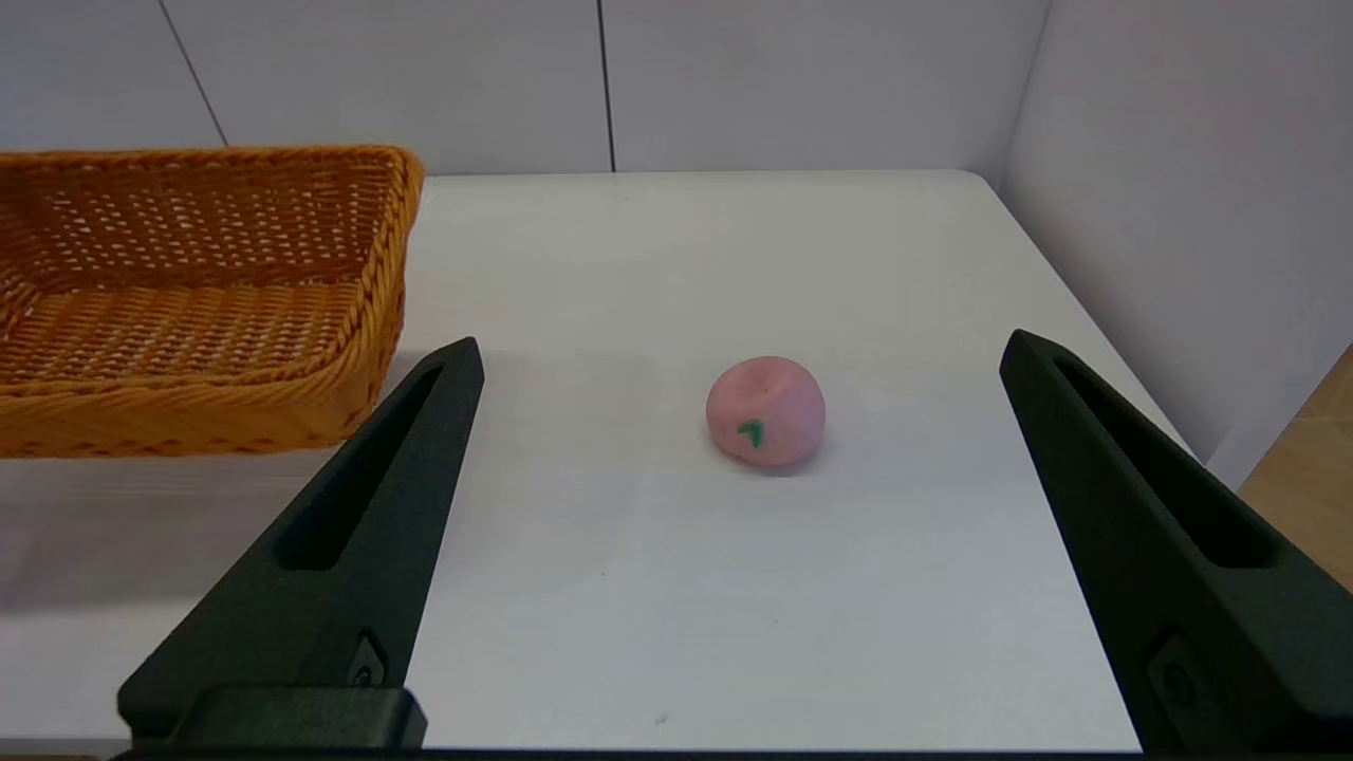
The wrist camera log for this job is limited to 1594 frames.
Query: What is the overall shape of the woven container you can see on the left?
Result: rectangular with rounded corners
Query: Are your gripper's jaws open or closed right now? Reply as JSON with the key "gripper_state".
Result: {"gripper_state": "open"}
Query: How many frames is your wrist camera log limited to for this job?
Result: The wrist camera log is limited to 1594 frames.
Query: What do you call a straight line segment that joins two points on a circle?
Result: a chord
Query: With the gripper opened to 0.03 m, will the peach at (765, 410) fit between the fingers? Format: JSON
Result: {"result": false}
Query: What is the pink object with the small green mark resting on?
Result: the white tabletop
